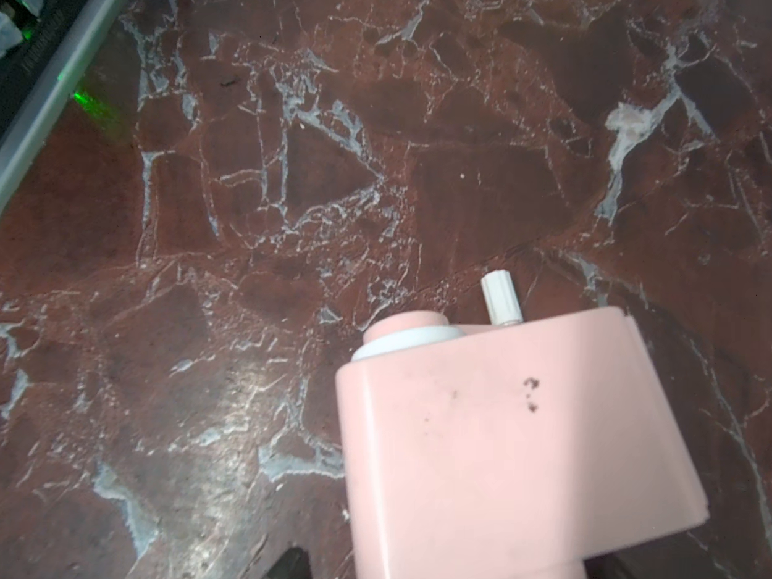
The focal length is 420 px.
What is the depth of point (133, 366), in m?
0.146
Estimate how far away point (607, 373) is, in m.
0.098
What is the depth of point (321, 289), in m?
0.159
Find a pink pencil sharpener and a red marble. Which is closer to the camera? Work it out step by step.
Pink pencil sharpener: pixel (518, 463), depth ≈ 8.9 cm
Red marble: pixel (748, 152), depth ≈ 19.7 cm
Compare the depths: 8.9 < 19.7
Closer to the camera: pink pencil sharpener
